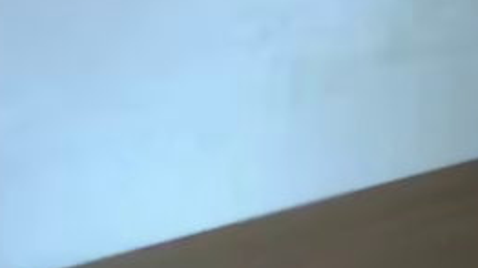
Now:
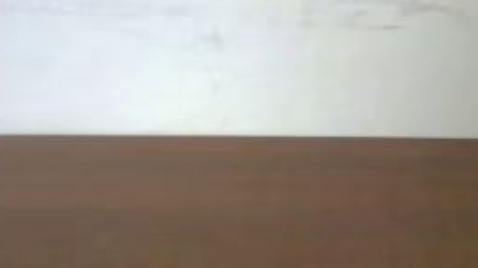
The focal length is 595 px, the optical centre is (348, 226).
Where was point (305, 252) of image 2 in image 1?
out of view
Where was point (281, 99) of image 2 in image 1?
[293, 171]
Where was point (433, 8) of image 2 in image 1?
[408, 50]
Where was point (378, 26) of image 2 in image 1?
[363, 81]
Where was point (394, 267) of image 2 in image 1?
out of view
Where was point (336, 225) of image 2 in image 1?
out of view
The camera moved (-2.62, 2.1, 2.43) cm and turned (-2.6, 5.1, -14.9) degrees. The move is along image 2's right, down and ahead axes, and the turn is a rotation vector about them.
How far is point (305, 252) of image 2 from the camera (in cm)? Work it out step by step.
In image 1: out of view, so can't triangulate
Estimated depth ~ 44.4 cm
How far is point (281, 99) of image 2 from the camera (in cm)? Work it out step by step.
In image 1: (293, 171)
Lens distortion: small
Without the rotation = (293, 171) rotated by (2.6, -5.1, 14.9) degrees = (259, 124)
Shift in y = 124 - 99 = 25 px
Pixels from centre = 124 - 226 = -102 px
Depth = (focal length * move down - pixels from centre * move ahead) / shift = (595 * 2.1 - (-102) * 2.43) / 25 = (1249.5 - (-247.86)) / 25 = 1497.36 / 25 = 59.9 cm
